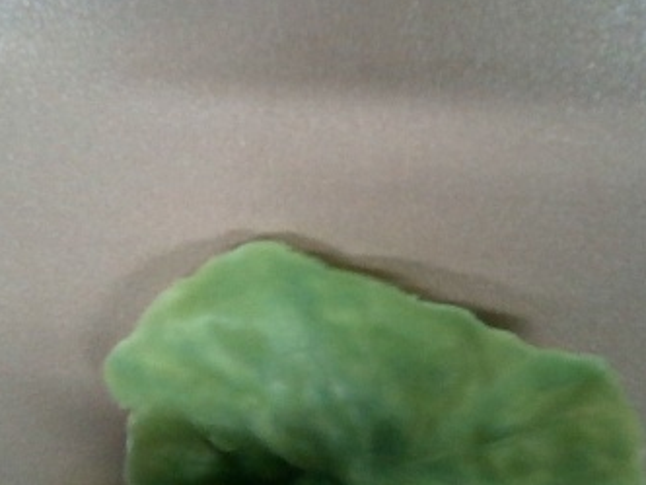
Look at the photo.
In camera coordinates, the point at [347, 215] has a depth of 13.4 cm.
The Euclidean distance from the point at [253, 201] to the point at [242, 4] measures 3.3 cm.
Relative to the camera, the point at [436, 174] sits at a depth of 13.1 cm.
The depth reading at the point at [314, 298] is 12.8 cm.
